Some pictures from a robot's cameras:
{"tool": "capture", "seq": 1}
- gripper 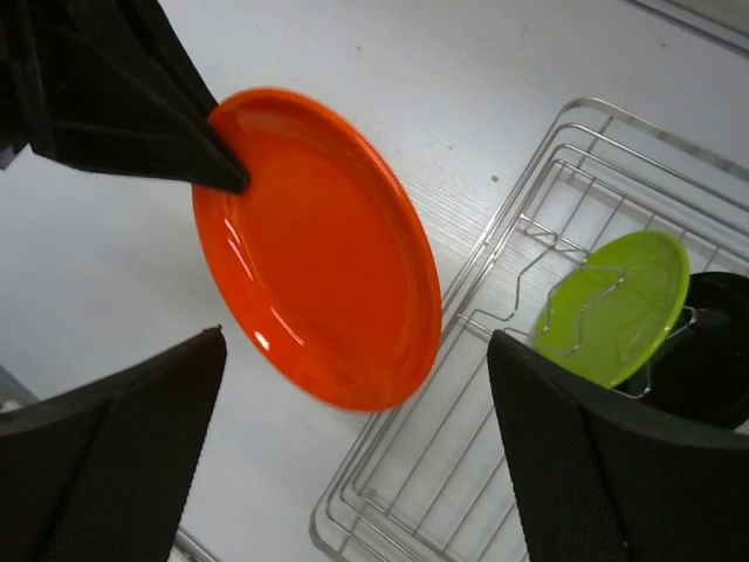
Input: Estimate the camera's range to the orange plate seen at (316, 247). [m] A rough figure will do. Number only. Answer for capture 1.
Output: 0.21
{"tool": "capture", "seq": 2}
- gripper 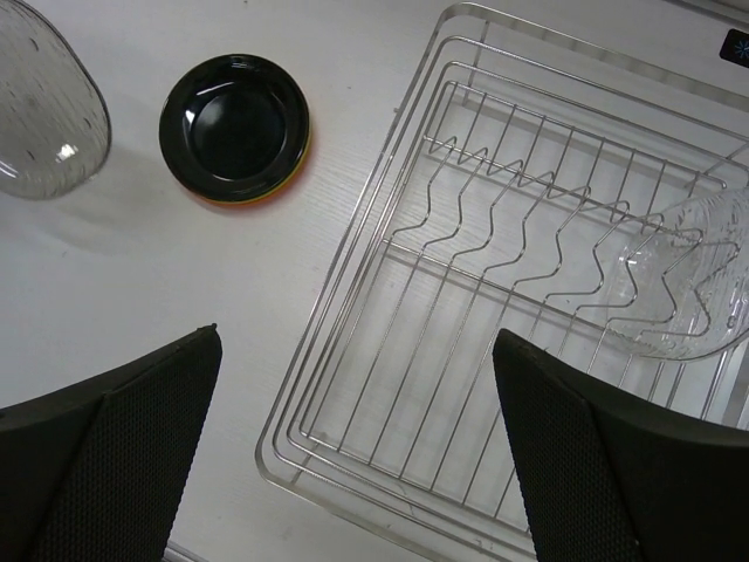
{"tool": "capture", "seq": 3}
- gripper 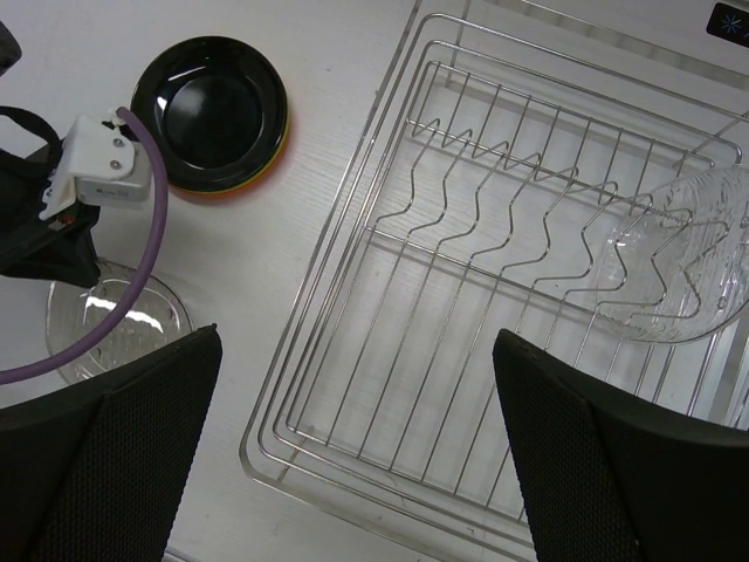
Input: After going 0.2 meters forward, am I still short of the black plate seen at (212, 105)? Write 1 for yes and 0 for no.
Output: 1
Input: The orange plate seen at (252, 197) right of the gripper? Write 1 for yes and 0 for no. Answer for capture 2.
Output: 0
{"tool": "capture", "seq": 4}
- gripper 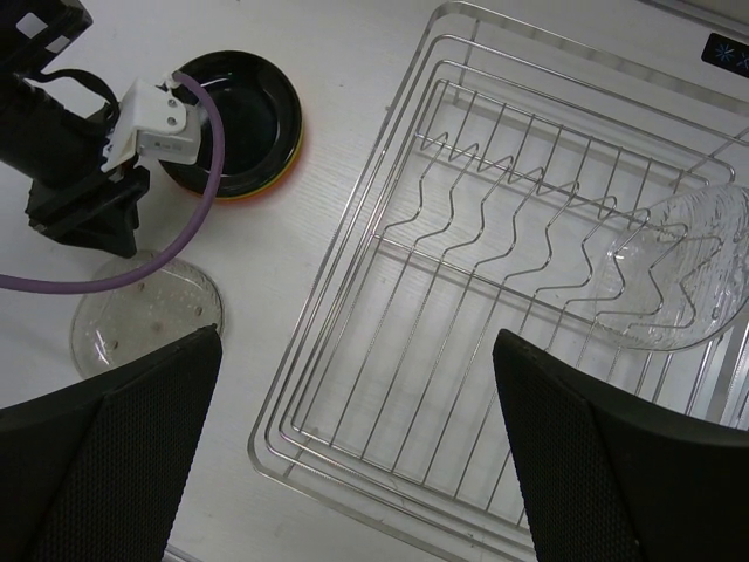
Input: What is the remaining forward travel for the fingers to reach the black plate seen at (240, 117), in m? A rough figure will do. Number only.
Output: 0.34
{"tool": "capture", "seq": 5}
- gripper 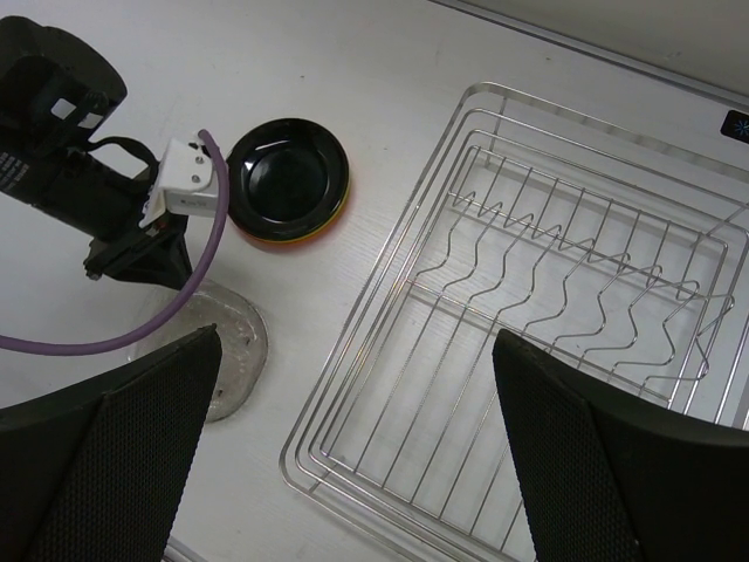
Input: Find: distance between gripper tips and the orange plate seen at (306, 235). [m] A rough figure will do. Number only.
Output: 0.37
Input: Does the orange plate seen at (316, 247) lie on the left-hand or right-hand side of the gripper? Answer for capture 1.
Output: left
